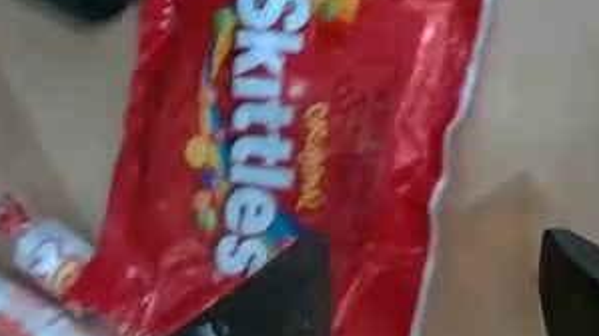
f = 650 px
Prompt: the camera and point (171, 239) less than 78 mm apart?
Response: no

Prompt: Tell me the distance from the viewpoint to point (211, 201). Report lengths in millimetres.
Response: 129 mm

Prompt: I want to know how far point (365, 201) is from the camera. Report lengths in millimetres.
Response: 117 mm

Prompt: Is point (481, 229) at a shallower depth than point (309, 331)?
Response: no

